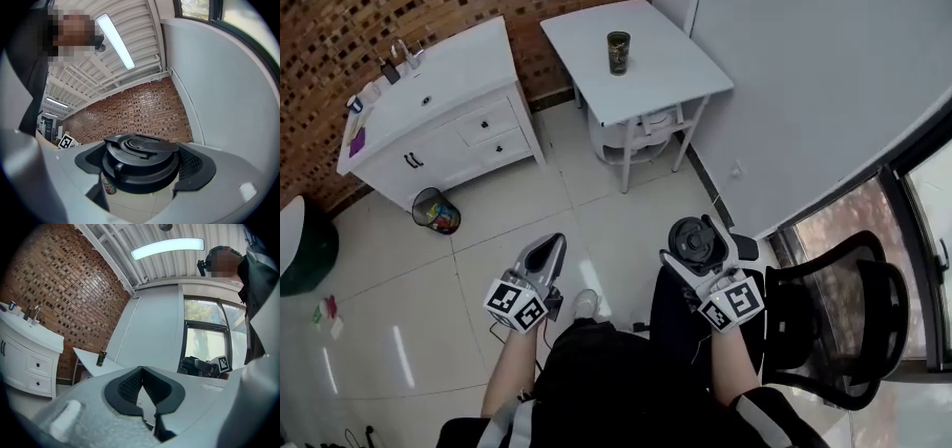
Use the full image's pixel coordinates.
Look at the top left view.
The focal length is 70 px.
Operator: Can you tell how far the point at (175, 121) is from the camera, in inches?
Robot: Roughly 50.5 inches
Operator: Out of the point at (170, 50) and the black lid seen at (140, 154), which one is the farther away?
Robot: The point at (170, 50)
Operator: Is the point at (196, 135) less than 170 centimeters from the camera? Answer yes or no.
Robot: Yes
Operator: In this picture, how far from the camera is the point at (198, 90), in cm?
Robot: Roughly 67.1 centimeters
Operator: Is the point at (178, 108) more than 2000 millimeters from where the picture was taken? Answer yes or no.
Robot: No
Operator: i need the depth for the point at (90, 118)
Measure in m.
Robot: Roughly 2.152 meters
